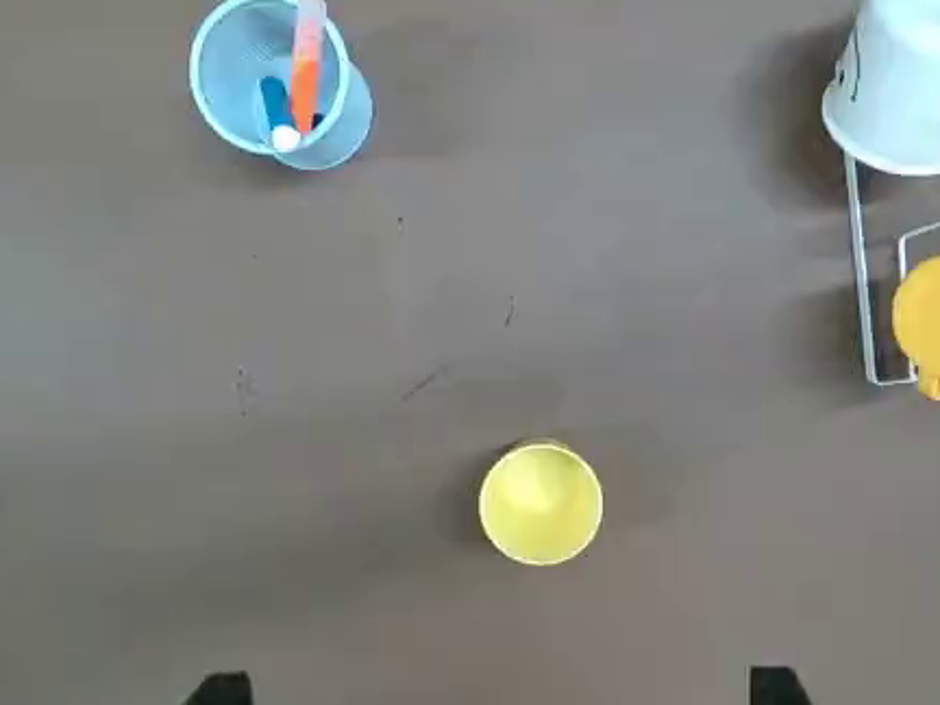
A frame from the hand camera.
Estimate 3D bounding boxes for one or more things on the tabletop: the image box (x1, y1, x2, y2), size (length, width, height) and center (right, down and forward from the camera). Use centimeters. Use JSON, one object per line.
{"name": "yellow cup", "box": [479, 440, 603, 566], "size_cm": [7.4, 7.2, 6.3], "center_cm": [4.7, 9.7, 56.1]}

